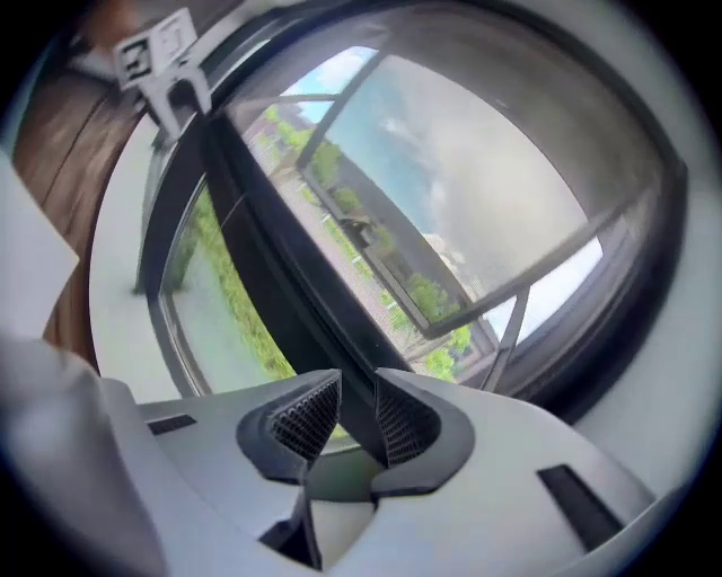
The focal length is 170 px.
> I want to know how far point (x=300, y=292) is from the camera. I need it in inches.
About 7.4 in.
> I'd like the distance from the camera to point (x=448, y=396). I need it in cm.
That's 6.5 cm.
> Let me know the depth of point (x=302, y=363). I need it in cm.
Approximately 19.5 cm.
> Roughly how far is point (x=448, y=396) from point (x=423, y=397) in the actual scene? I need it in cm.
Estimated: 1.1 cm.
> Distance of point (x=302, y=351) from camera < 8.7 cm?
No.
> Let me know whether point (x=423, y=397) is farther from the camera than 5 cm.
Yes.
